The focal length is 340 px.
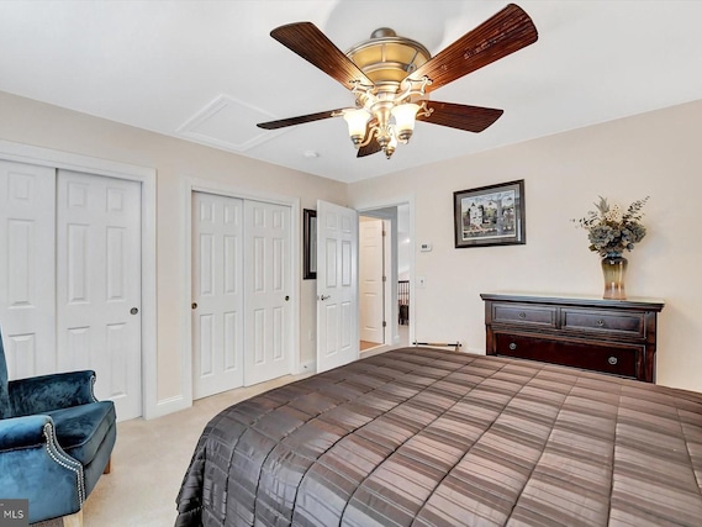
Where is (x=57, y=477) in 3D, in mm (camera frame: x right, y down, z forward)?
(-1209, 876, 1336)

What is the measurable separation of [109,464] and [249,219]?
2.28 metres

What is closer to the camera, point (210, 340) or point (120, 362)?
point (120, 362)

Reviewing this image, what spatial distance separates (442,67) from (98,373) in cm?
308

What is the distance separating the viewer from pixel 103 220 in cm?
256

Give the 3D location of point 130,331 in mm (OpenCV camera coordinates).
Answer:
(-1820, 556, 2697)

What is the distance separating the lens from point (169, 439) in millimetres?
2380

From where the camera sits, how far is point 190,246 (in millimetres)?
2974

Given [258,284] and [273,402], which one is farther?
[258,284]

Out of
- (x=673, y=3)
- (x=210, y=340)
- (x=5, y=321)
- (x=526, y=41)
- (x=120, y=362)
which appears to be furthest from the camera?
(x=210, y=340)

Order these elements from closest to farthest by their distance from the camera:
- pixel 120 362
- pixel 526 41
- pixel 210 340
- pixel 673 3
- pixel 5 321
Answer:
1. pixel 526 41
2. pixel 673 3
3. pixel 5 321
4. pixel 120 362
5. pixel 210 340

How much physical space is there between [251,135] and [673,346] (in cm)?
356

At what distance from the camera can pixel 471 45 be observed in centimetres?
126

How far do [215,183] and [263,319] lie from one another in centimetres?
147

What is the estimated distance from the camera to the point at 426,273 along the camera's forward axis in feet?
12.1

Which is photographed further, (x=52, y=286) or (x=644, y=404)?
(x=52, y=286)

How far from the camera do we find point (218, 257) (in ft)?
10.7

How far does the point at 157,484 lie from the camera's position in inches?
74.7

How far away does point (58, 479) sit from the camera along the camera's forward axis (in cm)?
134

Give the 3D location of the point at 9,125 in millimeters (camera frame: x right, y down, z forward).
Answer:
(-2245, -906, 2119)

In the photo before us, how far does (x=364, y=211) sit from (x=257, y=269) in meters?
1.72

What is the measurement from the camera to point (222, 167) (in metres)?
3.19

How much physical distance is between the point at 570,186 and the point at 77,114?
12.7ft
